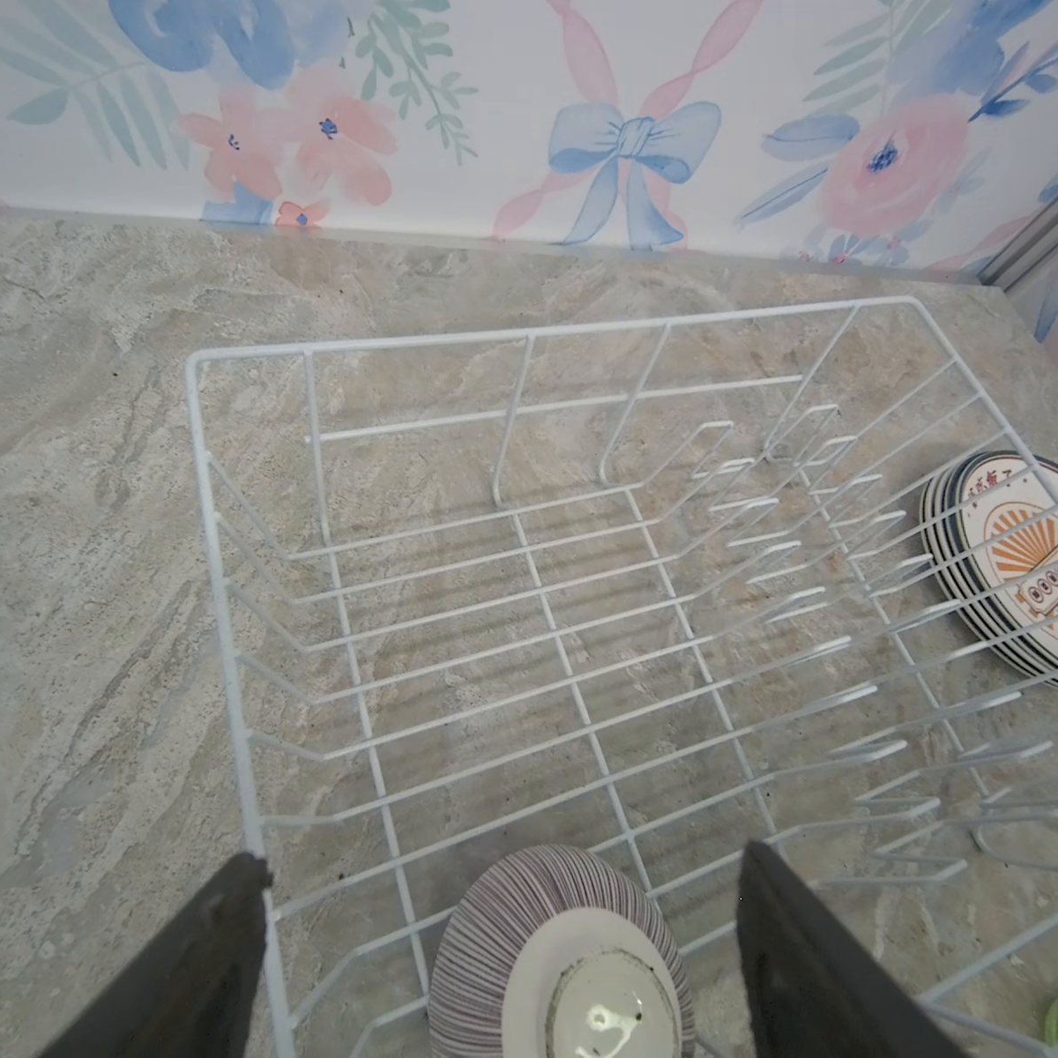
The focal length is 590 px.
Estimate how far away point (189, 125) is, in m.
0.41
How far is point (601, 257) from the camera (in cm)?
52.2
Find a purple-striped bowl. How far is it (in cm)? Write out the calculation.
Pixel: (535, 923)
Edges: (438, 951), (678, 951)
Span in pixels = 678 − 438 = 240 px
Physical span ≈ 9.7 cm
Distance from the camera = focal length × physical span ÷ span in pixels = 590 × 9.7 ÷ 240 = 23.8 cm
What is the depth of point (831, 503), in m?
0.46
